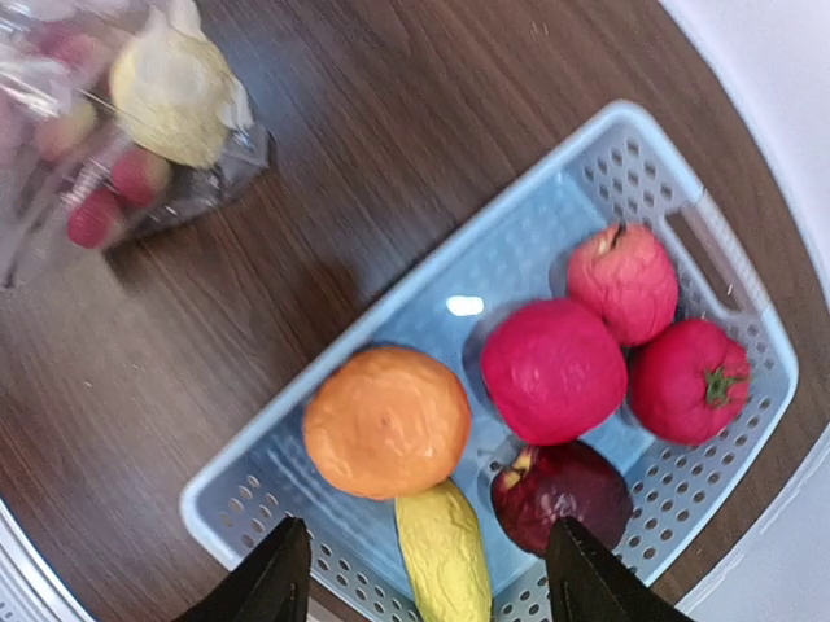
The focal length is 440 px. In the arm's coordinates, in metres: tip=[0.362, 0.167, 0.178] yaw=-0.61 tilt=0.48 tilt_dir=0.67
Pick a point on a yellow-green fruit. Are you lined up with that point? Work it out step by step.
Yellow-green fruit: pixel (438, 534)
Spot straight below the gripper: (393, 438)
Gap right in the picture ≈ 0.024 m
Gap up in the picture ≈ -0.061 m
Picture right, in the arm's axes = (cos(yaw), sin(yaw)) = (cos(-0.61), sin(-0.61)) = (0.820, -0.573)
Picture up, in the arm's axes = (-sin(yaw), cos(yaw)) = (0.573, 0.820)
Move = gap right * picture right + gap up * picture up = 0.024 * (0.820, -0.573) + (-0.061) * (0.573, 0.820) = (-0.015, -0.064) m
Goal = tip + move = (0.362, 0.167) + (-0.015, -0.064) = (0.347, 0.103) m
Length of the move = sqrt((-0.015)^2 + (-0.064)^2) = 0.066 m
Lined up (within 0.02 m)? 0.066 >= 0.02, so no
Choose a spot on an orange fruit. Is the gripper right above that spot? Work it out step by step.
Orange fruit: pixel (387, 421)
Spot straight below the gripper: (393, 438)
Gap right in the picture ≈ -0.003 m
Gap up in the picture ≈ 0.008 m
Picture right, in the arm's axes = (cos(yaw), sin(yaw)) = (cos(-0.61), sin(-0.61)) = (0.820, -0.573)
Picture up, in the arm's axes = (-sin(yaw), cos(yaw)) = (0.573, 0.820)
Move = gap right * picture right + gap up * picture up = -0.003 * (0.820, -0.573) + 0.008 * (0.573, 0.820) = (0.002, 0.008) m
Goal = tip + move = (0.362, 0.167) + (0.002, 0.008) = (0.364, 0.175) m
Length of the move = sqrt(0.002^2 + 0.008^2) = 0.008 m
Lined up (within 0.02 m)? 0.008 < 0.02, so yes
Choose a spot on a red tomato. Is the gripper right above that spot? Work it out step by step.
Red tomato: pixel (690, 375)
Spot straight below the gripper: (393, 438)
Gap right in the picture ≈ 0.163 m
Gap up in the picture ≈ 0.020 m
Picture right, in the arm's axes = (cos(yaw), sin(yaw)) = (cos(-0.61), sin(-0.61)) = (0.820, -0.573)
Picture up, in the arm's axes = (-sin(yaw), cos(yaw)) = (0.573, 0.820)
Move = gap right * picture right + gap up * picture up = 0.163 * (0.820, -0.573) + 0.020 * (0.573, 0.820) = (0.145, -0.077) m
Goal = tip + move = (0.362, 0.167) + (0.145, -0.077) = (0.507, 0.090) m
Length of the move = sqrt(0.145^2 + (-0.077)^2) = 0.164 m
Lined up (within 0.02 m)? 0.164 >= 0.02, so no
